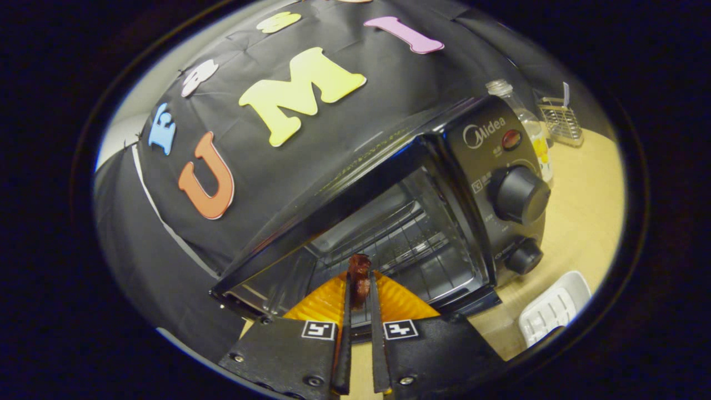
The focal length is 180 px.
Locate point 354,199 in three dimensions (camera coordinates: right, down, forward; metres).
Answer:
(-0.001, -0.003, 0.096)

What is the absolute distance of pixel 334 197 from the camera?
9.6cm

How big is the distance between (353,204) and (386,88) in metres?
0.50

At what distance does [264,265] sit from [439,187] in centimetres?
14.5

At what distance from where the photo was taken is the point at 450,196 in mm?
95

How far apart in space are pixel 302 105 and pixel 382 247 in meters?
0.48

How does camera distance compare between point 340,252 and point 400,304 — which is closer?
point 400,304

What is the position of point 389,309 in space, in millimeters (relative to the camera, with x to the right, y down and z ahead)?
(18, 68, 84)

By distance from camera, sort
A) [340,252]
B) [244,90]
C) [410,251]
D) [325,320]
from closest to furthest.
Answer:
[325,320] → [410,251] → [340,252] → [244,90]

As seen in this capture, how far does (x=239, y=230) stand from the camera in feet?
1.80

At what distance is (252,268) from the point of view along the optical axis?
12.9 cm

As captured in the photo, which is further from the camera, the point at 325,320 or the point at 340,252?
the point at 340,252

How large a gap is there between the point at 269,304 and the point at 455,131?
29.1 cm

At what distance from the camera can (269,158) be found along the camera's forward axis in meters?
0.48

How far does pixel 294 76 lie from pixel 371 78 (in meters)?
0.24

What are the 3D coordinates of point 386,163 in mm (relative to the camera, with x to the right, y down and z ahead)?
(15, -23, 87)

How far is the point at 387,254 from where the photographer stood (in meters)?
0.28

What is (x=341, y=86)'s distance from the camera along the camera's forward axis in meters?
0.42

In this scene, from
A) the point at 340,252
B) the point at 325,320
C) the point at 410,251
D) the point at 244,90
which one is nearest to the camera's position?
the point at 325,320

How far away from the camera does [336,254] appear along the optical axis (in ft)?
1.16

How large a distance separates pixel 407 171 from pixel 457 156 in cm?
2.8

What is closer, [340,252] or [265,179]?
[340,252]

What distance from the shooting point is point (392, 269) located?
9.62 inches
